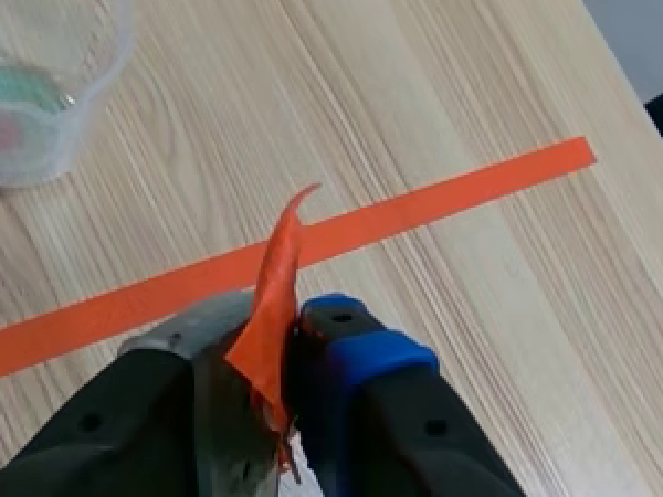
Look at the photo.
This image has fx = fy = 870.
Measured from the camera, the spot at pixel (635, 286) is 522mm away.
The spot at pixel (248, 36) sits 493mm from the camera.
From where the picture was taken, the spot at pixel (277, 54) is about 495mm away.
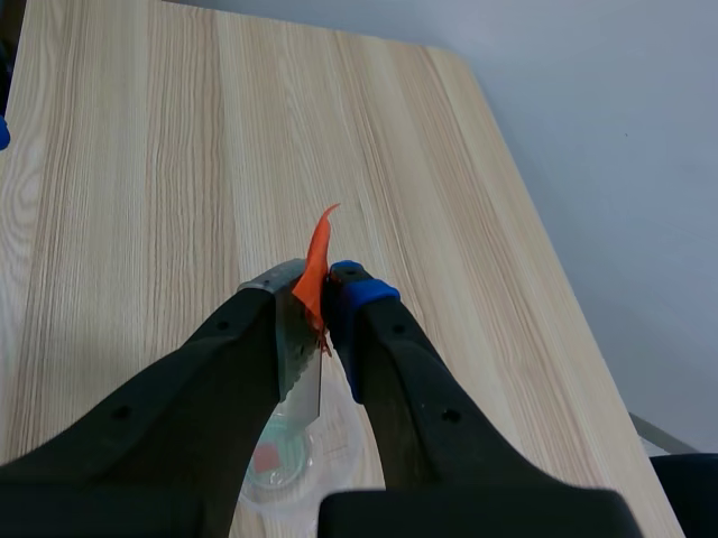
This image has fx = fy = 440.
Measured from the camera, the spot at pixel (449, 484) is 54mm away.
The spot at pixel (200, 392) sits 72mm from the camera.
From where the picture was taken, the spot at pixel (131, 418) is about 62mm away.
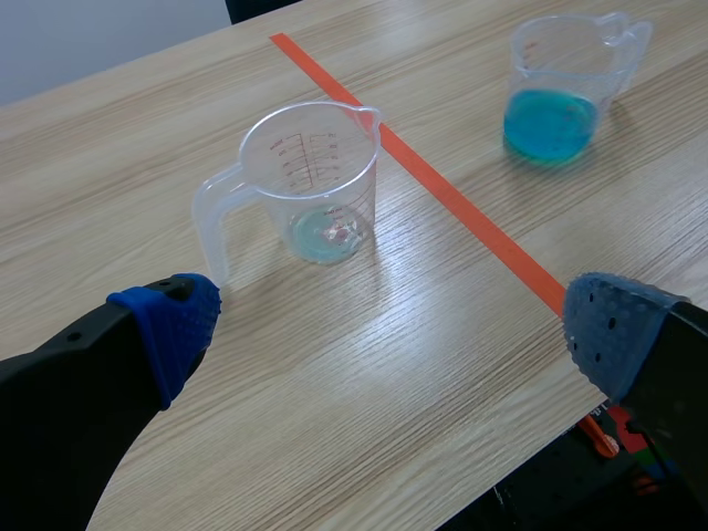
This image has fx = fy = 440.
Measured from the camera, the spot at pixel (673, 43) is 466mm away.
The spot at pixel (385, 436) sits 271mm from the camera.
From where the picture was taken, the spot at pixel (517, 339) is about 297mm away.
